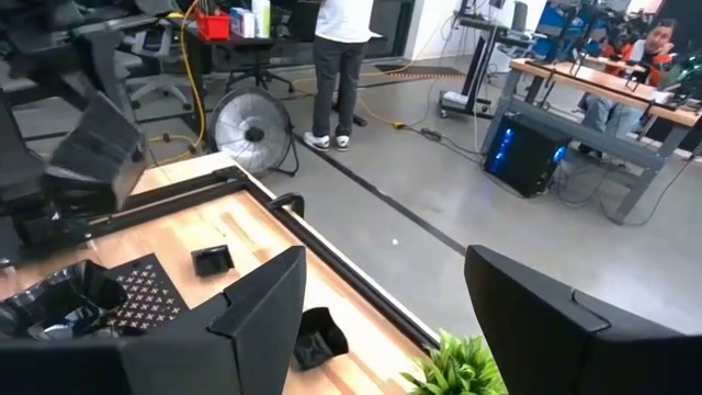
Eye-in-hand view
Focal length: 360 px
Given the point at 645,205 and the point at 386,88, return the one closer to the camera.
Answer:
The point at 645,205
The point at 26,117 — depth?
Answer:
Approximately 2.63 m
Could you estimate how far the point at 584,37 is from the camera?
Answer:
Approximately 2.97 m
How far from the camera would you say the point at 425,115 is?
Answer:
Approximately 4.11 m
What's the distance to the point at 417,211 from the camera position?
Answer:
Approximately 2.54 m
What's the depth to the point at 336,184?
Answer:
Approximately 2.65 m
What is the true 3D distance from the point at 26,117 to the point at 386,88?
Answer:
Approximately 3.65 m
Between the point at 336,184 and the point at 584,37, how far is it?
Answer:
Approximately 2.43 m
